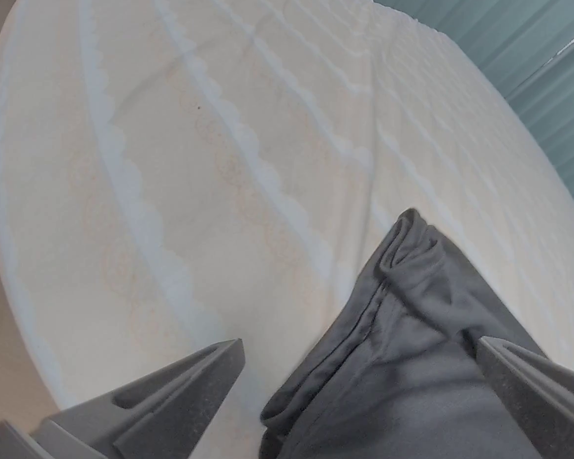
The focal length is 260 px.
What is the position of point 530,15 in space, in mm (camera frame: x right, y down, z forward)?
(1146, -1132, 643)

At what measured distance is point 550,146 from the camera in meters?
0.86

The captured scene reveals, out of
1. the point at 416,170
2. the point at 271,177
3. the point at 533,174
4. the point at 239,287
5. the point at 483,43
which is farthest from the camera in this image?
the point at 483,43

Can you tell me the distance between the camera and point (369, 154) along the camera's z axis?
20.5 cm

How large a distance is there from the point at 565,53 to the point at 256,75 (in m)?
1.59

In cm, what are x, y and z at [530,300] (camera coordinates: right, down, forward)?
(29.2, 9.5, 21.6)

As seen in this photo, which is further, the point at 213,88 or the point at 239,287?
the point at 213,88

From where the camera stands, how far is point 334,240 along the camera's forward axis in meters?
0.16

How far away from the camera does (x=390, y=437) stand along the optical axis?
0.340 ft

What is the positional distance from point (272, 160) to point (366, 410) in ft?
0.52

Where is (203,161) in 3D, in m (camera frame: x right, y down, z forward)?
(-0.051, -0.040, 0.154)

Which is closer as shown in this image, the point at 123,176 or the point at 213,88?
the point at 123,176

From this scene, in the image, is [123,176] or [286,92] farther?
[286,92]

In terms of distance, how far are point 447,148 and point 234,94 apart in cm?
26.4

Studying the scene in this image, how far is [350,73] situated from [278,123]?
0.15m

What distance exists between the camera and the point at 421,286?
0.460ft

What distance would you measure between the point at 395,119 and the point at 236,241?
0.757ft

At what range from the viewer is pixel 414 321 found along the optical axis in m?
0.14

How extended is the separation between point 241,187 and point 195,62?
0.407 ft

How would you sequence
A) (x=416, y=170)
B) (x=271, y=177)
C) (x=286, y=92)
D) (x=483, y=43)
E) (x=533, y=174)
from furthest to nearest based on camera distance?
1. (x=483, y=43)
2. (x=533, y=174)
3. (x=416, y=170)
4. (x=286, y=92)
5. (x=271, y=177)

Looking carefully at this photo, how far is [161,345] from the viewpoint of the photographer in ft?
0.35

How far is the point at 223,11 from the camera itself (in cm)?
23.9

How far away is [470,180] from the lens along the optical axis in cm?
26.9
